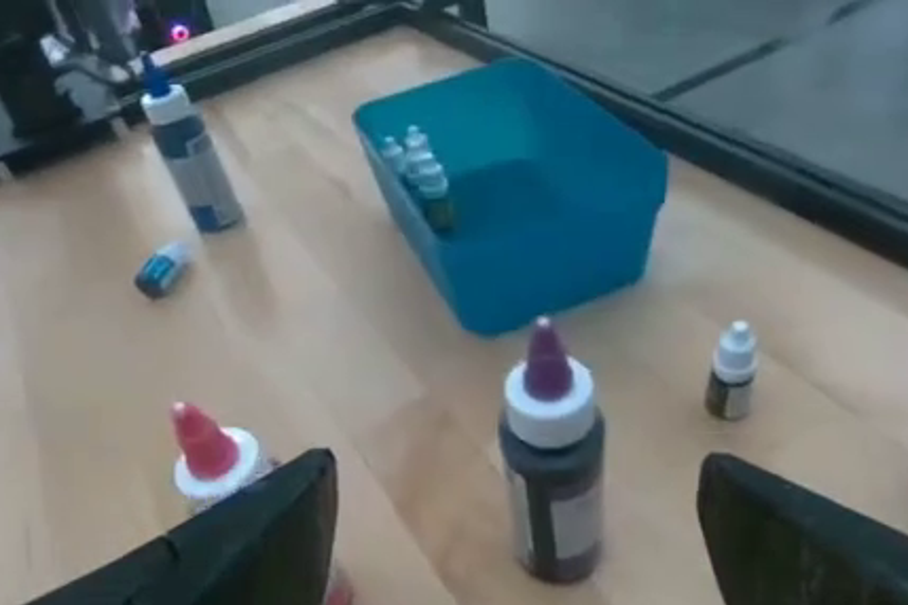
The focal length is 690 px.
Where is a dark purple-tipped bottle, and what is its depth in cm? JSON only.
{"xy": [551, 470], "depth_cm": 21.4}
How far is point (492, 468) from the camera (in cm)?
31.1
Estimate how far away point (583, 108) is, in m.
0.414
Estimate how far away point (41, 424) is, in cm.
37.8
